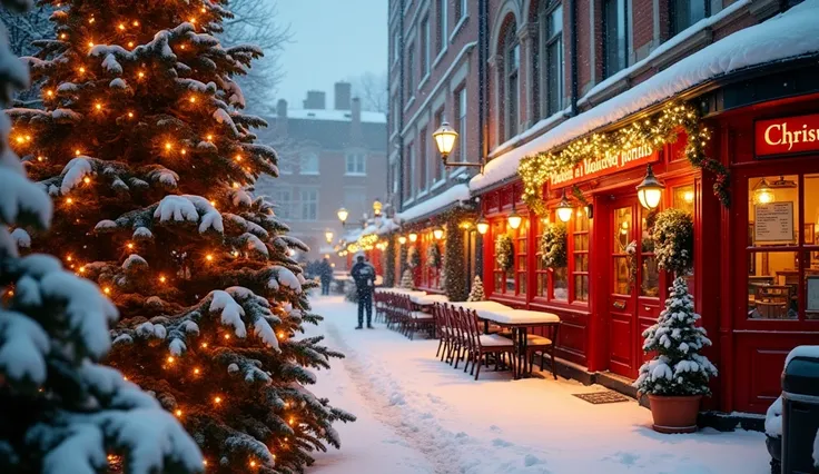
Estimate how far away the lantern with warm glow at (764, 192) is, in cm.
711.3
